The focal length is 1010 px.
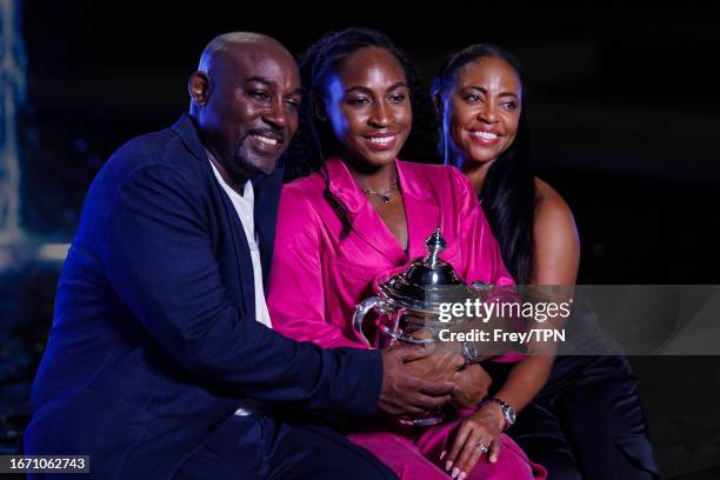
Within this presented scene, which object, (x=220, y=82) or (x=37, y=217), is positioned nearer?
(x=220, y=82)

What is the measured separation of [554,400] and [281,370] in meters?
1.16

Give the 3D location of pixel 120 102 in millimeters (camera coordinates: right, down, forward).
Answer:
(-3190, -1826, 13484)

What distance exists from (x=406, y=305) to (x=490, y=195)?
87 cm

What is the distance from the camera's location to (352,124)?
2.66 metres

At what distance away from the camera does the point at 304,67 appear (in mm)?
2867

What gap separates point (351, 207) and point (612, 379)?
1038 millimetres

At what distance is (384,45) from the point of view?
2764mm

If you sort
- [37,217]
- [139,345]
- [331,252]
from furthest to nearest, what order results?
[37,217], [331,252], [139,345]

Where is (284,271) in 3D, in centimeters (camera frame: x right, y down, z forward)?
(-19, 8, 255)

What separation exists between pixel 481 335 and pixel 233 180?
809mm

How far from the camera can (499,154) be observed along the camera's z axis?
322 cm

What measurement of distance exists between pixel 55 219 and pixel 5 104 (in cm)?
369

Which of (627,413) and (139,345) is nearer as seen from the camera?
(139,345)

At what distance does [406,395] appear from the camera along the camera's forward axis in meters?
2.33

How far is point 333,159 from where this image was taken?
9.08ft

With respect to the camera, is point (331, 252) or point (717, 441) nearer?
point (331, 252)

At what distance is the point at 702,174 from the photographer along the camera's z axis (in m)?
9.48

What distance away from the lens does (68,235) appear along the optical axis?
7762mm

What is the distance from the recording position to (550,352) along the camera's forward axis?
290 centimetres

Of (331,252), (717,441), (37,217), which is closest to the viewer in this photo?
(331,252)

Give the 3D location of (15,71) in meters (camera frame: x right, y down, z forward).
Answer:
(-4.34, -2.13, 12.77)

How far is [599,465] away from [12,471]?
169 cm
